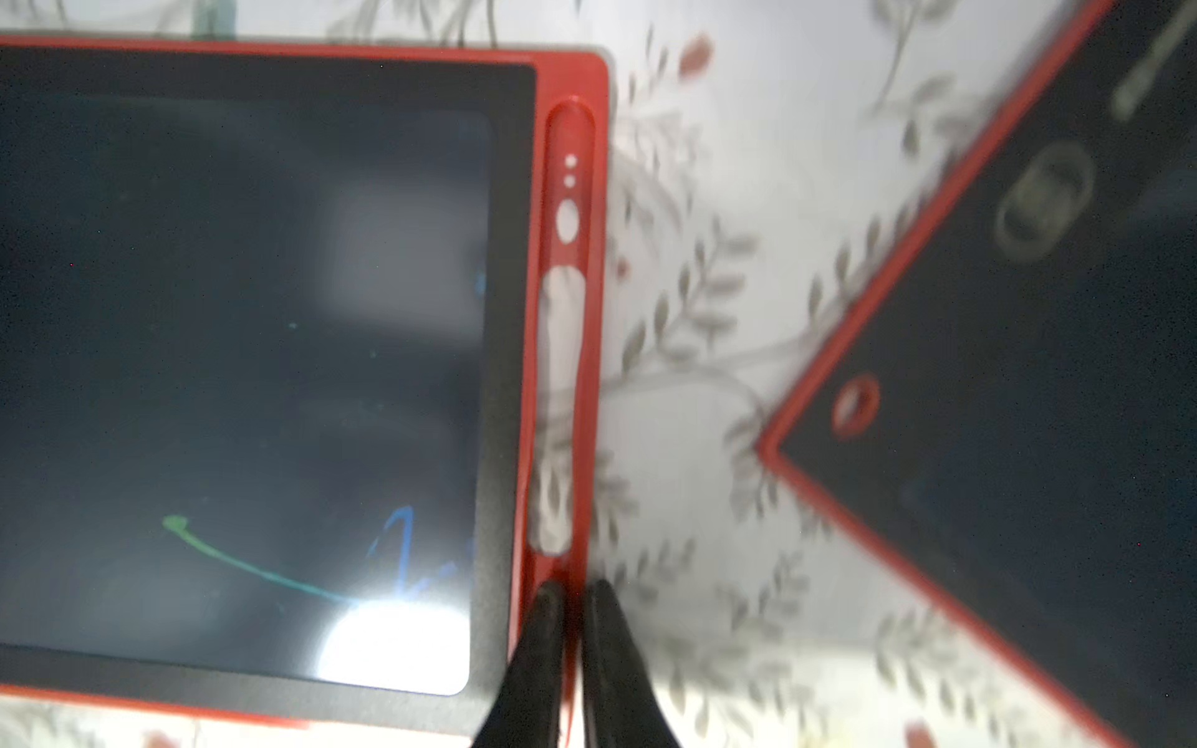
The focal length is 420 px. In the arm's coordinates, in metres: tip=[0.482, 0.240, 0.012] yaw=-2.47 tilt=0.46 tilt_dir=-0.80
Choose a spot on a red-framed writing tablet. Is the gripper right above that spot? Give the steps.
Red-framed writing tablet: at (259, 325)
Where the gripper would land: (583, 606)
Error right in the picture ≈ -0.070 m
Error up in the picture ≈ 0.058 m
Picture right, in the arm's axes = (cos(yaw), sin(yaw)) = (cos(-2.47), sin(-2.47)) = (-0.783, -0.622)
Picture up, in the arm's axes = (-sin(yaw), cos(yaw)) = (0.622, -0.783)
Move = error right × picture right + error up × picture up = -0.070 × (-0.783, -0.622) + 0.058 × (0.622, -0.783) = (0.091, -0.002) m
Target = tip + move = (0.482, 0.240) + (0.091, -0.002) = (0.573, 0.238) m
Distance to move = √(0.091² + (-0.002)²) = 0.091 m
Lined up (within 0.02 m)? 0.091 ≥ 0.02, so no
